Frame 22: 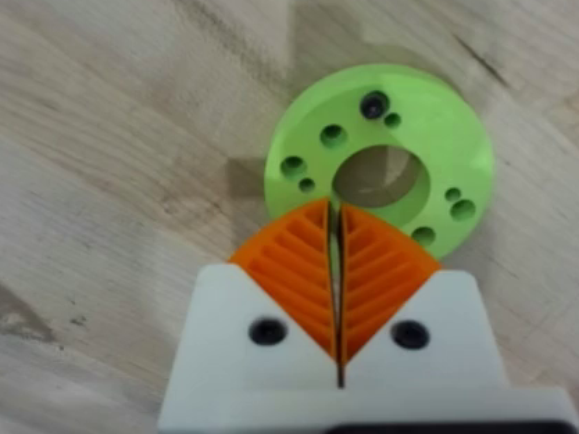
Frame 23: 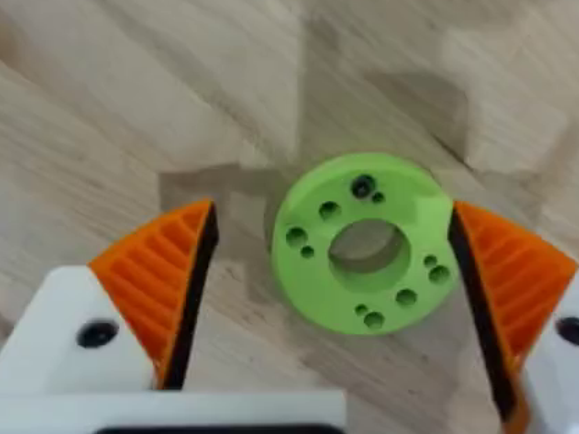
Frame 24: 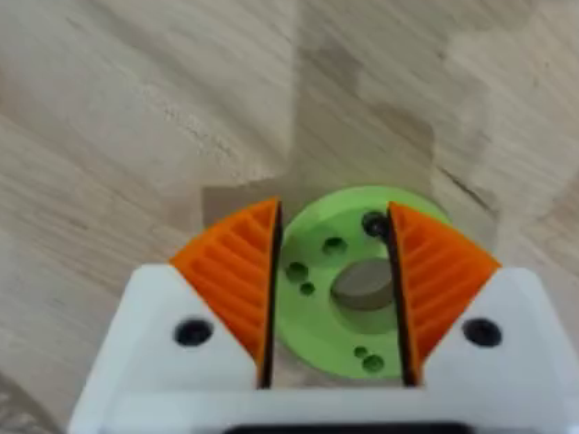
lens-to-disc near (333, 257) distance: 0.208 m
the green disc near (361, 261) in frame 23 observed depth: 0.251 m
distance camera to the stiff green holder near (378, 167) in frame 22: 0.209 m
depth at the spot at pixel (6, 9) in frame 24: 0.191 m
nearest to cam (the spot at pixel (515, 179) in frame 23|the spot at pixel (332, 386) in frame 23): The spot at pixel (515, 179) in frame 23
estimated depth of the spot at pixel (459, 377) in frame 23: 0.280 m
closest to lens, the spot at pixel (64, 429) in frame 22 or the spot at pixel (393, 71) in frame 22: The spot at pixel (393, 71) in frame 22
